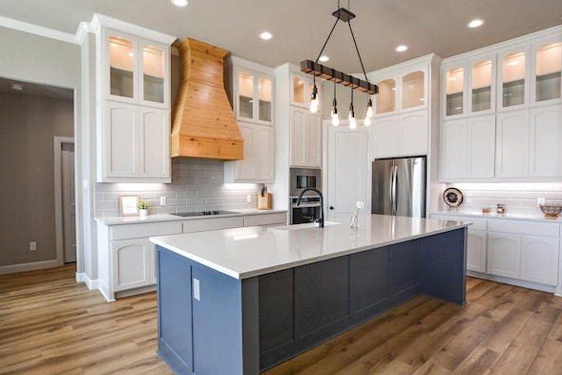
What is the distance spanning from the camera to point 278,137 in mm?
4982

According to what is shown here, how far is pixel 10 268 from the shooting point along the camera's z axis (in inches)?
174

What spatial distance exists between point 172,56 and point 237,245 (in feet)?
10.8

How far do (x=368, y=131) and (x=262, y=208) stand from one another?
2.09m

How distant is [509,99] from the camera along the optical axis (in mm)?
4107

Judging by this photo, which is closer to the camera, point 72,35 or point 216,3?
point 216,3

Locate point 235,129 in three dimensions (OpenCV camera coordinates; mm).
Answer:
(-612, -772, 4290)

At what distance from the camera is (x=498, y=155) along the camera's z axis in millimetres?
4160

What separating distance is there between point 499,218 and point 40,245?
245 inches

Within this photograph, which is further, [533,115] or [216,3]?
[533,115]

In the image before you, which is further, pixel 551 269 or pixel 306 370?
pixel 551 269

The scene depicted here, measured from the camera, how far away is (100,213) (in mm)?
3655

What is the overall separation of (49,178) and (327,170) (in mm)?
4228

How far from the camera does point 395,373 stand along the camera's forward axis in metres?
2.10

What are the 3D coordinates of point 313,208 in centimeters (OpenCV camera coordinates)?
(52, 34, 522)

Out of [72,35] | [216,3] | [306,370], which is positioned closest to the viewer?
[306,370]

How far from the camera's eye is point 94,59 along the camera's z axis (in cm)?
361

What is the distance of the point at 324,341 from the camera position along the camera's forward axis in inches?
98.0

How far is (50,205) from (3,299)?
1.73m

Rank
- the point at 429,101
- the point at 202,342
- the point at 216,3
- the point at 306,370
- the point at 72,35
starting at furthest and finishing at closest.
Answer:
the point at 429,101 > the point at 72,35 > the point at 216,3 > the point at 306,370 > the point at 202,342

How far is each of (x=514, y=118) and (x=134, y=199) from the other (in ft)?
15.5

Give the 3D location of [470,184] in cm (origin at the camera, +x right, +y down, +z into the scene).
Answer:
(267, -4, 461)

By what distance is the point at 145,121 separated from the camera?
3703 millimetres
